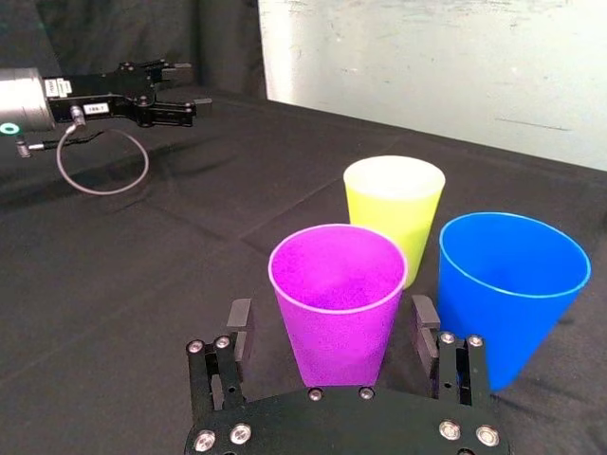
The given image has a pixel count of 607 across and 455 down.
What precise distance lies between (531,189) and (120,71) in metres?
0.44

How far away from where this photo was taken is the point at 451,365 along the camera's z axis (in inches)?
5.79

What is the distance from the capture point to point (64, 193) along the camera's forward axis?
0.43 metres

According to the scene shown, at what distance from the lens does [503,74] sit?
0.66 m

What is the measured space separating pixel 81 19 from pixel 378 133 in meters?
0.59

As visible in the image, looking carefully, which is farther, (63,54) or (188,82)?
(188,82)

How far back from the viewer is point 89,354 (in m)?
0.23

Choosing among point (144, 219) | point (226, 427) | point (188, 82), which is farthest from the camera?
point (188, 82)

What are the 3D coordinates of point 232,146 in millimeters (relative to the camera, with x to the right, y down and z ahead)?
(-104, -122, 523)

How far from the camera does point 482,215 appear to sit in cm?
19.6

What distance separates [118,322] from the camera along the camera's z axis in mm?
257

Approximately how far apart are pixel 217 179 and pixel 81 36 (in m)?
0.50

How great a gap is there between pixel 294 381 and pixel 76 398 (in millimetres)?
124

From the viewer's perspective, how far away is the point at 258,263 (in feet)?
1.00

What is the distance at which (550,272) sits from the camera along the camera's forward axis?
0.601 feet

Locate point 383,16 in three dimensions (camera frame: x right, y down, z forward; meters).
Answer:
(0.157, -0.446, 0.761)

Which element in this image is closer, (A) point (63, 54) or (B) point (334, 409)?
(B) point (334, 409)

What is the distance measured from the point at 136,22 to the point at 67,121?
0.51 meters

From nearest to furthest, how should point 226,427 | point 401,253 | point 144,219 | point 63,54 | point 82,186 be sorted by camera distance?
point 226,427
point 401,253
point 144,219
point 82,186
point 63,54

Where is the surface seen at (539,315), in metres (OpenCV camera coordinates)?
(0.095, 0.034, 0.152)

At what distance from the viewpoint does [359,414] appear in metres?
0.12

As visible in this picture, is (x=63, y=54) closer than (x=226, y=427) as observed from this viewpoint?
No

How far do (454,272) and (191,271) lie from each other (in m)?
0.21
